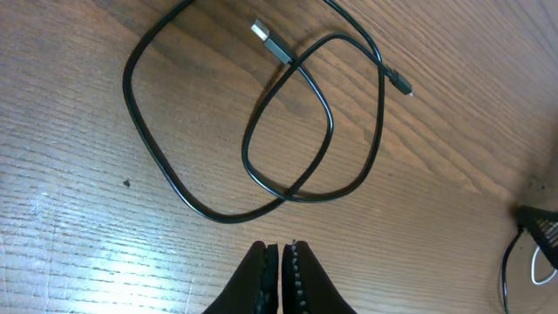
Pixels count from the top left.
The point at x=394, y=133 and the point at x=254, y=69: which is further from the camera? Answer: That would be the point at x=394, y=133.
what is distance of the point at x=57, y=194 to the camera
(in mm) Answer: Close to 160 mm.
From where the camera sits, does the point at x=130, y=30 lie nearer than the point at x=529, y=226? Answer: yes
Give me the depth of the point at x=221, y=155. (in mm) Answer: I'd estimate 197 mm.
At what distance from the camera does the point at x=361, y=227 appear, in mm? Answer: 266 mm from the camera.
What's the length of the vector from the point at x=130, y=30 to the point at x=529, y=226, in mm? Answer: I'd say 490 mm.
